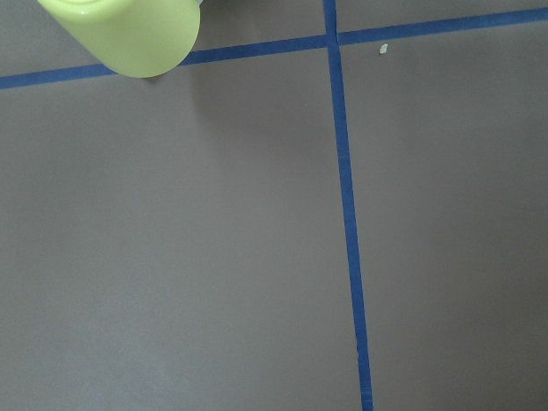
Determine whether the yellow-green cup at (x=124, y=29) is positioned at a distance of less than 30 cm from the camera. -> yes
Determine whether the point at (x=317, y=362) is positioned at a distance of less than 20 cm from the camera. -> no
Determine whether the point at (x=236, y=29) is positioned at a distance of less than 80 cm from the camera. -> yes
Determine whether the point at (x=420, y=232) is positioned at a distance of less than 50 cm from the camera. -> yes
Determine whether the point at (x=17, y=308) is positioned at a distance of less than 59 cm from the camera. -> yes
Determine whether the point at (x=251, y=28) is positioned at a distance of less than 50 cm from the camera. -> yes
